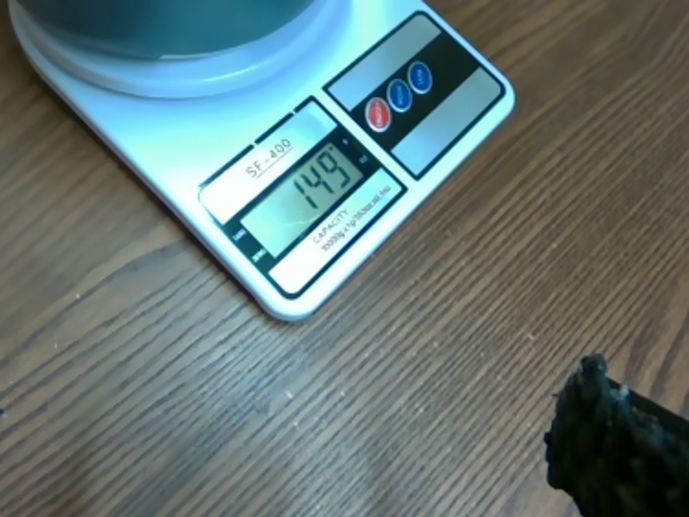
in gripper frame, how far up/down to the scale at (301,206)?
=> Down: 1.4 inches.
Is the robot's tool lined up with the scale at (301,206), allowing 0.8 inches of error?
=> No.
